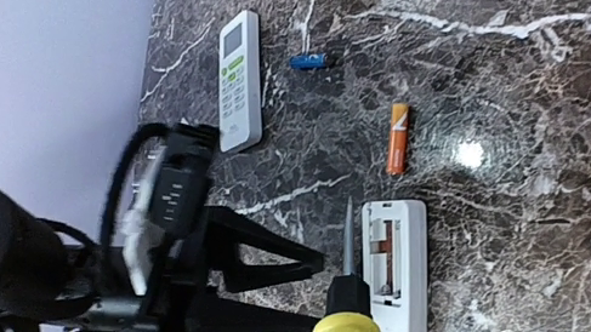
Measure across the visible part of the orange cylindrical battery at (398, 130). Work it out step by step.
Real span ≈ 4.4 cm
Edge pixels: (395, 174), (401, 103)
Apparent span = sqrt((401 - 395)^2 + (174 - 103)^2) = 71 px
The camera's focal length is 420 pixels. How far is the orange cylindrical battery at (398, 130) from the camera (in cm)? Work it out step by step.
Depth = focal length * real span / apparent span = 420 * 4.4 / 71 = 26.0 cm
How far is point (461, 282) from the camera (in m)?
0.22
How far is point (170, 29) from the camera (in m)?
0.58
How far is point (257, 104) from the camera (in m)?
0.37
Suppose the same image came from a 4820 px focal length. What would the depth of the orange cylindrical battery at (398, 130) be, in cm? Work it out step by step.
Depth = focal length * real span / apparent span = 4820 * 4.4 / 71 = 298.7 cm
